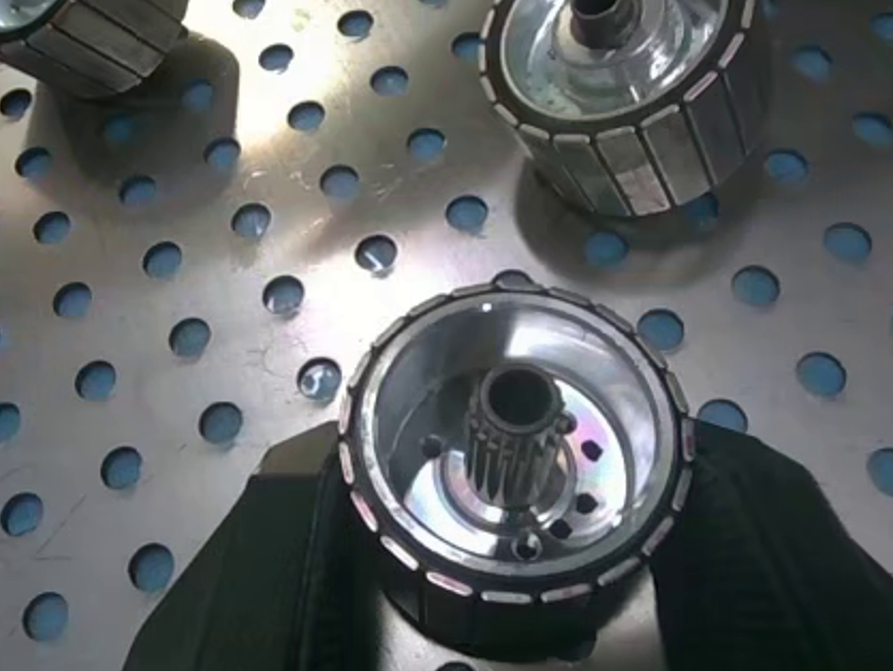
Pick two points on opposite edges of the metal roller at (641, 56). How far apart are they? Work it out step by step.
Real size ≈ 3.4 cm
Edge pixels: (494, 106), (761, 17)
Size in the image = √((761 − 494)² + (106 − 17)²) = 281 px
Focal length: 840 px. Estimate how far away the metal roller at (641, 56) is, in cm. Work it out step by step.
Distance from the camera = focal length × real size / size in the image = 840 × 3.4 / 281 = 10.2 cm
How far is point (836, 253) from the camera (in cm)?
11.4
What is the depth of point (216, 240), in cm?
13.0
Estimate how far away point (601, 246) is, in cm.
12.0
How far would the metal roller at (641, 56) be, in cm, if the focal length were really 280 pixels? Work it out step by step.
Distance from the camera = focal length × real size / size in the image = 280 × 3.4 / 281 = 3.4 cm
